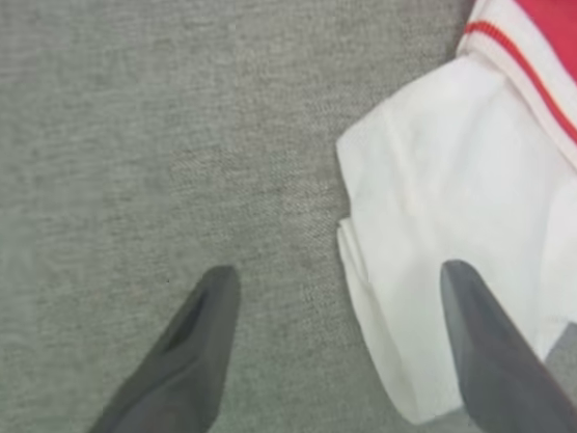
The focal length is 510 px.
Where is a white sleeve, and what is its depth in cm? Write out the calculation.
Position in the image: (467, 188)
Edge pixels: (445, 65), (551, 346)
Apparent span = √((551 − 445)² + (346 − 65)²) = 300 px
True span ≈ 8.0 cm
Depth = focal length × true span / apparent span = 510 × 8.0 / 300 = 13.6 cm
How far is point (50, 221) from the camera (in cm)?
13.0
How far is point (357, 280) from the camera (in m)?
0.14
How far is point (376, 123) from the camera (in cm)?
13.6
